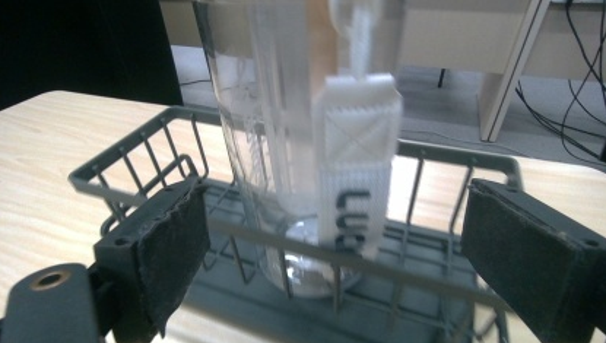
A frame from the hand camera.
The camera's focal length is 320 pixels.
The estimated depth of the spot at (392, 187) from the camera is 315 mm.
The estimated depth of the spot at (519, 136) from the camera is 1348 mm.
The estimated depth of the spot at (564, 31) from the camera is 1126 mm.
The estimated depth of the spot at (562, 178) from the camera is 314 mm.
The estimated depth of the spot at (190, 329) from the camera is 218 mm.
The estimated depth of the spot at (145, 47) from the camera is 1280 mm.
